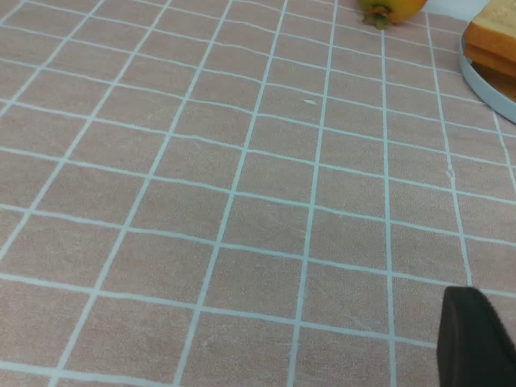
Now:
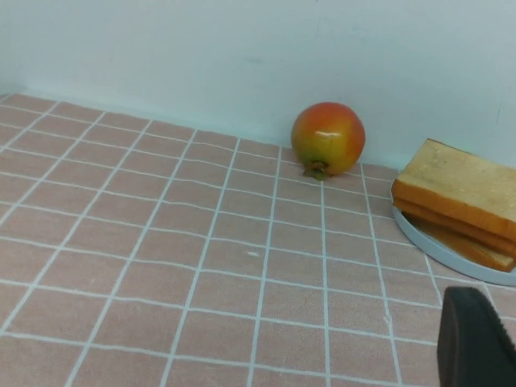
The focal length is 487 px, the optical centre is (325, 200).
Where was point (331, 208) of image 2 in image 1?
[392, 59]
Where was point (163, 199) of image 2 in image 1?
[215, 41]
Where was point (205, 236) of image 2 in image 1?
[259, 81]
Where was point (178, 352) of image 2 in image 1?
[238, 189]
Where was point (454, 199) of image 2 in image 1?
out of view
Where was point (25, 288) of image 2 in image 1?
[83, 120]
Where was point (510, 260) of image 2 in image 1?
out of view
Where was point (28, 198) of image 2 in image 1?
[78, 33]
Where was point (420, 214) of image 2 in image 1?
[493, 66]
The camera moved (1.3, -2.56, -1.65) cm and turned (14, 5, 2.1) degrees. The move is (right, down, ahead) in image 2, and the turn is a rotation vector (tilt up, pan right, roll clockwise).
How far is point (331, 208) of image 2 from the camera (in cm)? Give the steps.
Match in image 1: (392, 59)
Lens distortion: small
Without the rotation = (392, 59) rotated by (-14, -5, -2.1) degrees = (344, 181)
Shift in y = 181 - 208 = -27 px
Pixels from centre = 181 - 200 = -19 px
Depth = (focal length × move down - pixels from centre × move ahead) / shift = (487 × (-2.56) - (-19) × (-1.65)) / (-27) = (-1246.72 - 31.35) / (-27) = -1278.07 / (-27) = 47.3 cm
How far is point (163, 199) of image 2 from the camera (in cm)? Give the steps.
Match in image 1: (215, 41)
Lens distortion: small
Without the rotation = (215, 41) rotated by (-14, -5, -2.1) degrees = (172, 168)
Shift in y = 168 - 199 = -31 px
Pixels from centre = 168 - 200 = -32 px
Depth = (focal length × move down - pixels from centre × move ahead) / shift = (487 × (-2.56) - (-32) × (-1.65)) / (-31) = (-1246.72 - 52.8) / (-31) = -1299.52 / (-31) = 41.9 cm
